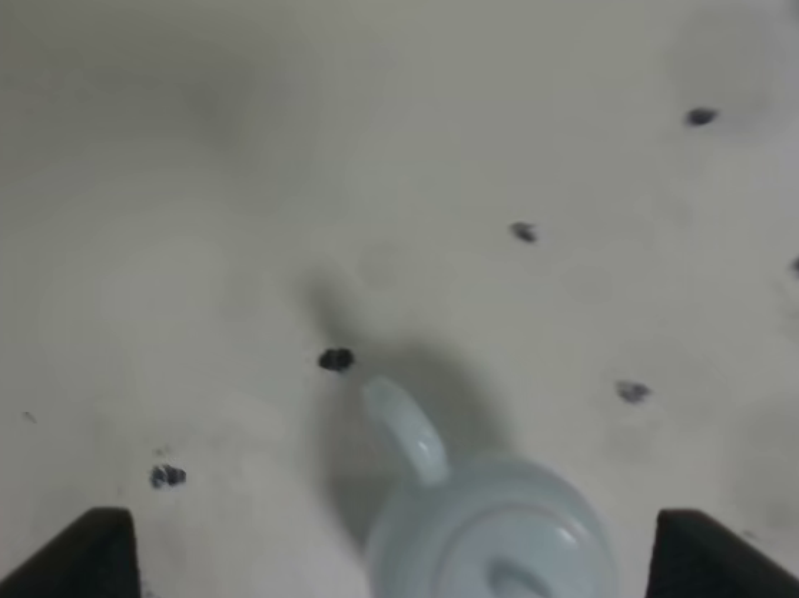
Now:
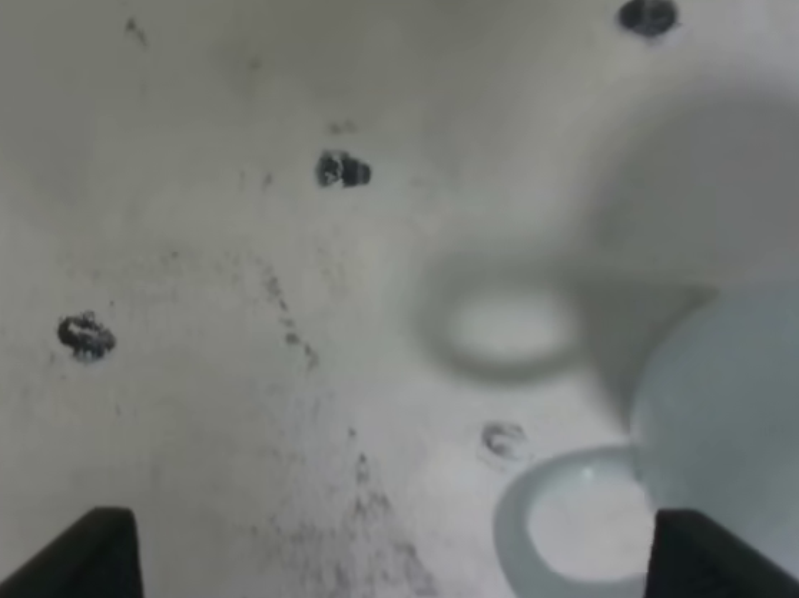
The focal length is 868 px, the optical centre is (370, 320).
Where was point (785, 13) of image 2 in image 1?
[412, 337]
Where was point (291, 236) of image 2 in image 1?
[136, 512]
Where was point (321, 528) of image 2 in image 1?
out of view
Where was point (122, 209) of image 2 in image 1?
[27, 512]
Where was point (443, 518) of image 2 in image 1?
out of view
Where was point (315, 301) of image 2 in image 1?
[157, 551]
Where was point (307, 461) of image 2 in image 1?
out of view
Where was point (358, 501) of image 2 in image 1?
out of view
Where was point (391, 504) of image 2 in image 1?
out of view
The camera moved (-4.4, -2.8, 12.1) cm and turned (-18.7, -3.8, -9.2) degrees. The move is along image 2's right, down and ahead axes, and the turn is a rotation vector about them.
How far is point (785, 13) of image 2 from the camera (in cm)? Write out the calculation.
Match in image 1: (412, 337)
Lens distortion: small
Corrected for the turn = (412, 337) rotated by (18.7, 3.8, 9.2) degrees = (494, 57)
Shift in x = 494 - 785 = -291 px
Pixels from centre = 494 - 370 = 124 px
Depth = (focal length × move right - pixels from centre × move ahead) / shift = (868 × (-4.4) - 124 × 12.1) / (-291) = (-3819.2 - 1500.4) / (-291) = -5319.6 / (-291) = 18.3 cm
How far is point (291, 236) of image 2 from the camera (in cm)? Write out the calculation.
Match in image 1: (136, 512)
Lens distortion: small
Corrected for the turn = (136, 512) rotated by (18.7, 3.8, 9.2) degrees = (195, 191)
Shift in x = 195 - 291 = -96 px
Pixels from centre = 195 - 370 = -175 px
Depth = (focal length × move right - pixels from centre × move ahead) / shift = (868 × (-4.4) - (-175) × 12.1) / (-96) = (-3819.2 - (-2117.5)) / (-96) = -1701.7 / (-96) = 17.7 cm
